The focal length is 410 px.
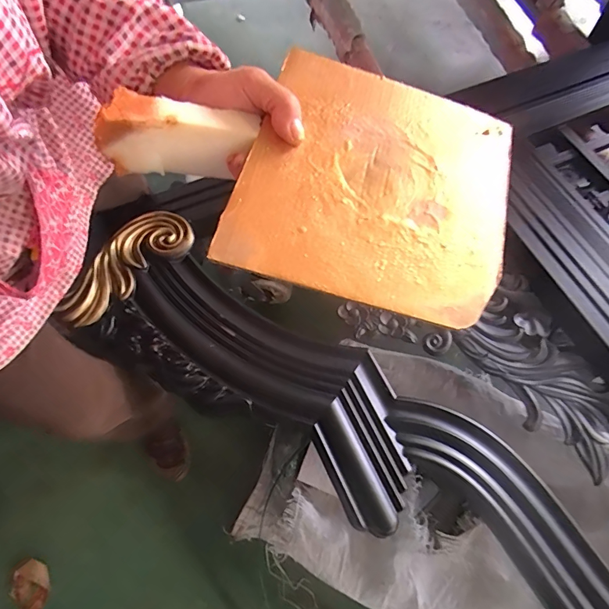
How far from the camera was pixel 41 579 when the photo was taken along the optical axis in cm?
87.1

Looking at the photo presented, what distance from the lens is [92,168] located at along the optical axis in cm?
56.5

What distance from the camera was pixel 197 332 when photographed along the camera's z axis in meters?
0.754

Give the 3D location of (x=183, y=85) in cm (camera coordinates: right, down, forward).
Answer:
(-8.6, -15.5, 29.1)

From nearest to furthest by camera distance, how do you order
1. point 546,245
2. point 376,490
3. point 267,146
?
point 267,146 < point 376,490 < point 546,245

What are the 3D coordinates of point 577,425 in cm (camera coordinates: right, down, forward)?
(48.0, 21.2, 71.9)

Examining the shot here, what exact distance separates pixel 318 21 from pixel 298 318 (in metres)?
1.000

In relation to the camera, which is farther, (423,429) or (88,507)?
(88,507)

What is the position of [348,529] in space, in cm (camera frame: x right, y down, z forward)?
(9.0, 45.3, 82.6)

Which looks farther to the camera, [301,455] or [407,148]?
[301,455]

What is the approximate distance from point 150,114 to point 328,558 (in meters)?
0.813

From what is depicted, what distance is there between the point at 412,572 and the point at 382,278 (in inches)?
29.09

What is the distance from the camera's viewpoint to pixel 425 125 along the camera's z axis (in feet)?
0.996

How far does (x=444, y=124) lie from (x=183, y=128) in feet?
0.618

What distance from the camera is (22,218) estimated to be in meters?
0.399

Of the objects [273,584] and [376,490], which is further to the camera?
[273,584]

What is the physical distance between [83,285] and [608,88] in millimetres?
1386

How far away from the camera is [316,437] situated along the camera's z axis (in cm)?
68.3

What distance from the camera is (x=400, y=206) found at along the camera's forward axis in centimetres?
27.8

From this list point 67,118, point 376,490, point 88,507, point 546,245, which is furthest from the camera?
point 88,507

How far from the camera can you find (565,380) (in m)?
0.748

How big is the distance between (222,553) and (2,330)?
69.1cm

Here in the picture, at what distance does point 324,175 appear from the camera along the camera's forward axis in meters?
0.277
